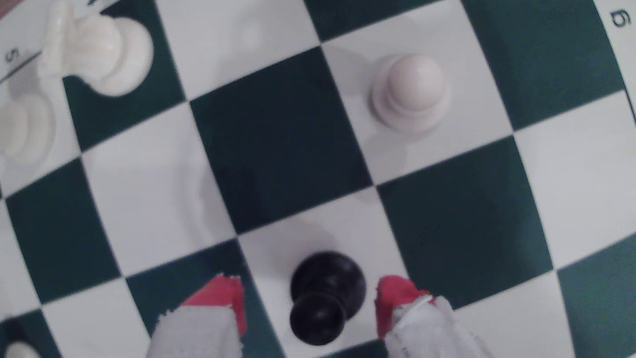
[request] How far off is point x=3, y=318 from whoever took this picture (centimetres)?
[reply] Approximately 14.9 cm.
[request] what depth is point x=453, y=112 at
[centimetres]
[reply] Approximately 12.7 cm.
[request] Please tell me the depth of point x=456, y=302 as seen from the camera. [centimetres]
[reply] Approximately 13.0 cm.
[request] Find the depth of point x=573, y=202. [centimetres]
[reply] Approximately 12.4 cm.
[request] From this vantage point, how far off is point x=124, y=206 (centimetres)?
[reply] Approximately 13.9 cm.
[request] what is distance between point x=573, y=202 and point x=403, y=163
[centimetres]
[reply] Approximately 4.7 cm.
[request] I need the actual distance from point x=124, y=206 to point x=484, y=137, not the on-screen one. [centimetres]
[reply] Approximately 9.8 cm.
